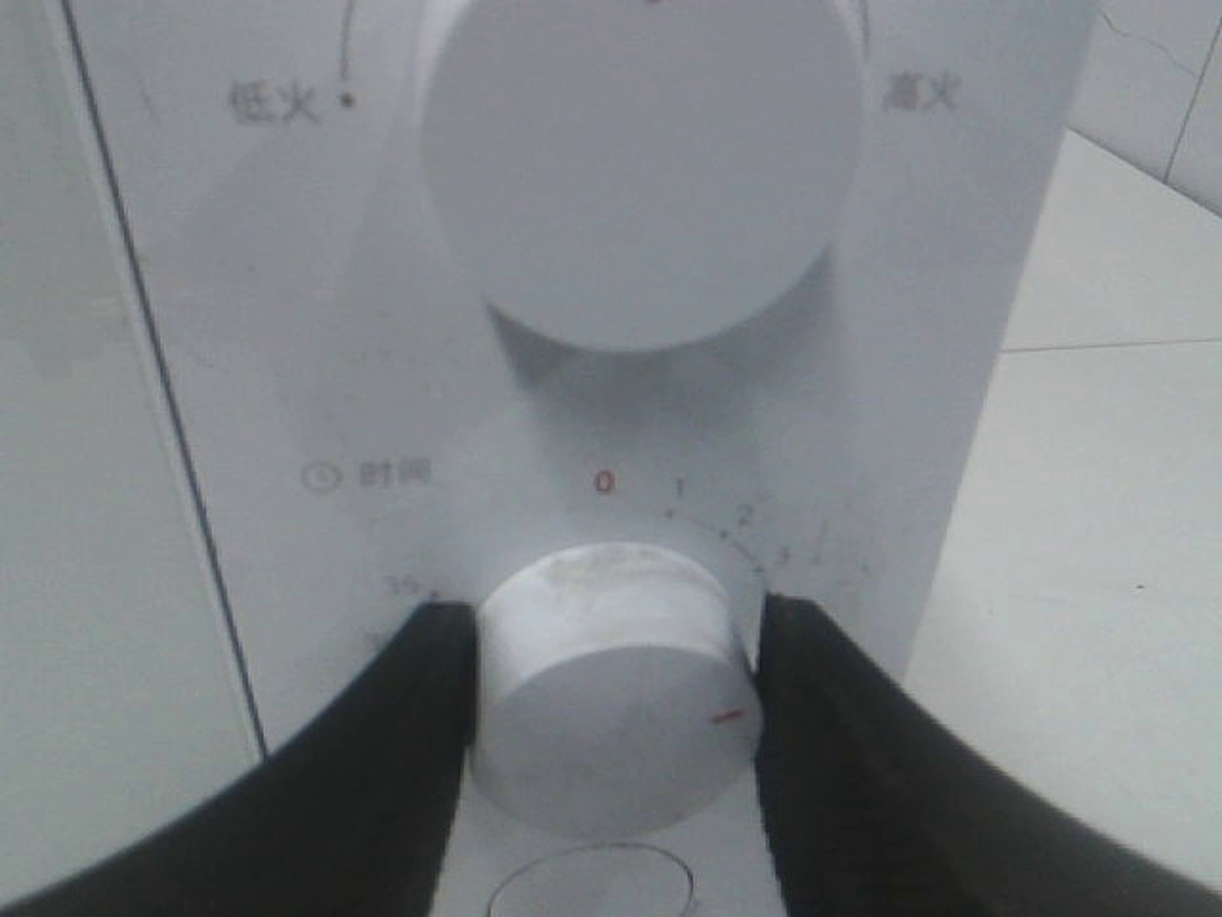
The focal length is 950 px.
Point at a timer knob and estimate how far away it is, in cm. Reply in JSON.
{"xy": [608, 660], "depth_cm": 10.9}
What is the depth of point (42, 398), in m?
0.101
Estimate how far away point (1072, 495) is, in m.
0.350
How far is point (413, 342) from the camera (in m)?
0.102
